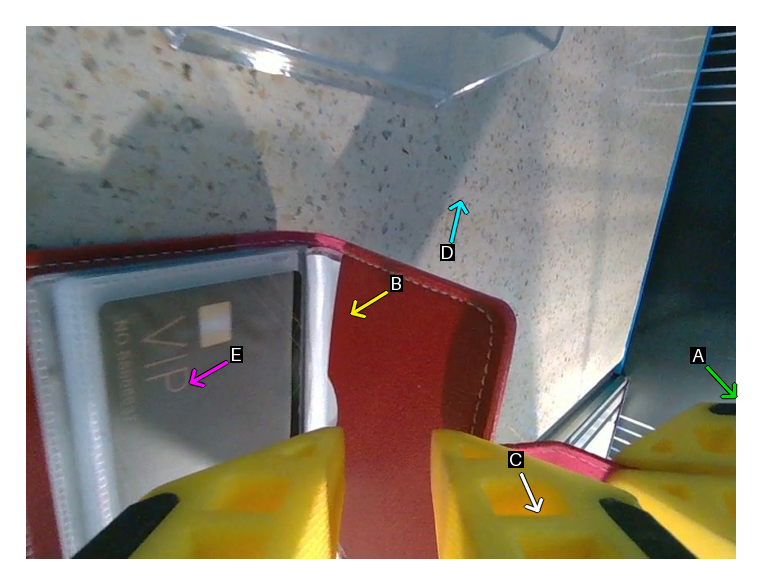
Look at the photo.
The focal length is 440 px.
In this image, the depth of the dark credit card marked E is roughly 0.111 meters.
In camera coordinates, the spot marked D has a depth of 0.201 meters.
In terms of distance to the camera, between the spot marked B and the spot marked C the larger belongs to the spot marked B.
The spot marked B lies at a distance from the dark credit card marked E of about 0.045 meters.
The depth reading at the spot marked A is 0.538 meters.
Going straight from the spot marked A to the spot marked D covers 0.553 meters.
